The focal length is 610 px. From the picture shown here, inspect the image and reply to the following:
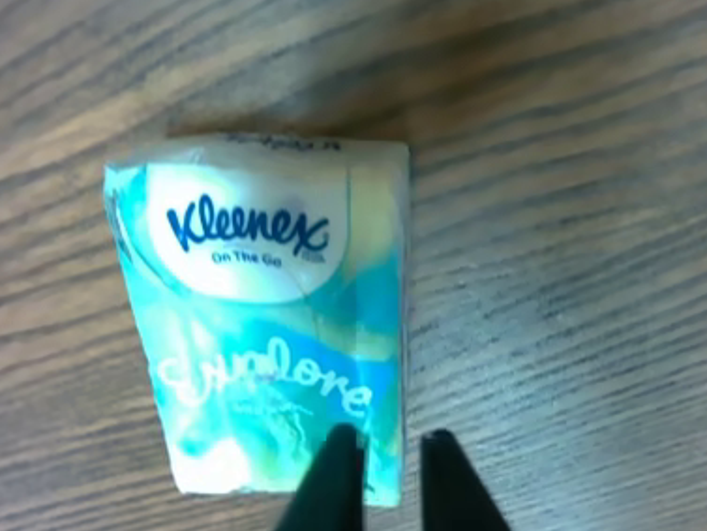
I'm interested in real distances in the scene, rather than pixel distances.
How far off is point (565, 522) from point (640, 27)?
12.9 centimetres

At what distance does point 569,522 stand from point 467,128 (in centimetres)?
11.4

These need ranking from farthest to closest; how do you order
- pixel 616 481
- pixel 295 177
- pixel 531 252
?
pixel 616 481
pixel 531 252
pixel 295 177

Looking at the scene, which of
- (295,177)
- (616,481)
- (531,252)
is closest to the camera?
(295,177)

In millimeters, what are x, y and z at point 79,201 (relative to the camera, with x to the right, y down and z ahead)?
(-60, -14, 141)

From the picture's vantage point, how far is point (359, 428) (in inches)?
4.74

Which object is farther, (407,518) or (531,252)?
(407,518)

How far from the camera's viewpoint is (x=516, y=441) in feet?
0.508

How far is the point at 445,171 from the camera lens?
126mm

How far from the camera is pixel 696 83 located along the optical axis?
4.35 inches

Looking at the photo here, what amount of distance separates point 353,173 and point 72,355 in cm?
9.8

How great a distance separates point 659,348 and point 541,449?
40 mm

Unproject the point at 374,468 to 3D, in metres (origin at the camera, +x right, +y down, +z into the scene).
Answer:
(0.005, 0.040, 0.124)

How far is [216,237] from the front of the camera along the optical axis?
0.354ft

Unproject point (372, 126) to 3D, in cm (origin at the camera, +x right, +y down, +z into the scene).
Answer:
(0.4, -2.8, 12.4)

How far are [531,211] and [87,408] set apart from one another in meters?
0.125

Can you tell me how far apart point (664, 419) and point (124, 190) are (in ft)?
0.436

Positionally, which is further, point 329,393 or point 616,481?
point 616,481

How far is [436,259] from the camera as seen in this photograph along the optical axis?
0.135 metres

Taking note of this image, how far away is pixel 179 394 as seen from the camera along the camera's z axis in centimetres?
12.4

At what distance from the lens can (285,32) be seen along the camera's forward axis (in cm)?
11.8

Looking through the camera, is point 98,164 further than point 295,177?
Yes

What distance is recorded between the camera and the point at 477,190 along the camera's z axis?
4.99 inches
